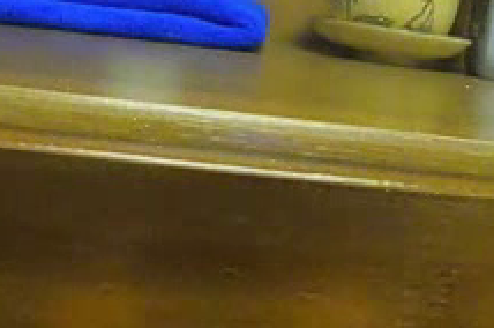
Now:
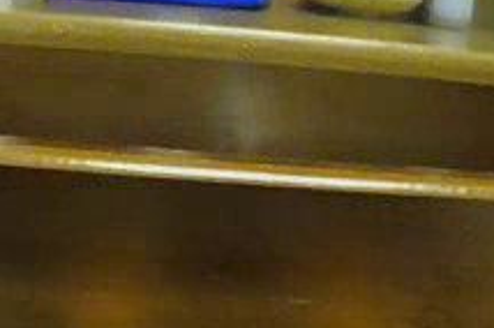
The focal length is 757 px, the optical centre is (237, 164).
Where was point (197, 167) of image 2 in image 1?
moved
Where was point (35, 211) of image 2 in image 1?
moved
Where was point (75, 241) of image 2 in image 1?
moved
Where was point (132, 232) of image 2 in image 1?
moved
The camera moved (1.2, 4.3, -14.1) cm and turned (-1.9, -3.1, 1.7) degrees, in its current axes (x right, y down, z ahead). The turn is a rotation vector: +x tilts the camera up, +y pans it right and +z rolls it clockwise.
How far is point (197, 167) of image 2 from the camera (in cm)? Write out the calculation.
In image 1: it moved, so can't triangulate
Estimated depth ≈ 12.8 cm
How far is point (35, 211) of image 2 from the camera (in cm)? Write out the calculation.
In image 1: it moved, so can't triangulate
Estimated depth ≈ 12.9 cm
